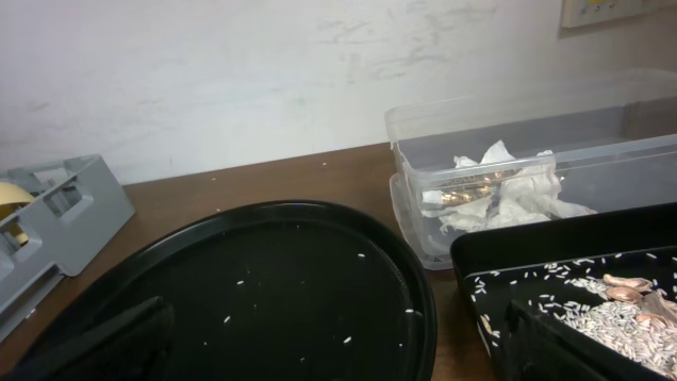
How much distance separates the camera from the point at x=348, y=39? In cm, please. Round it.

53 cm.

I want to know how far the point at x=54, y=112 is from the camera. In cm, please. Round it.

59 cm.

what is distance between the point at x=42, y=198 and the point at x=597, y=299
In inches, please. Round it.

23 in.

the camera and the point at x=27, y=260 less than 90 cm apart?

Yes.

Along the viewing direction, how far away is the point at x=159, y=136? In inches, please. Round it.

24 in.

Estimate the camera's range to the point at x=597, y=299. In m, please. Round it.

0.27 m.

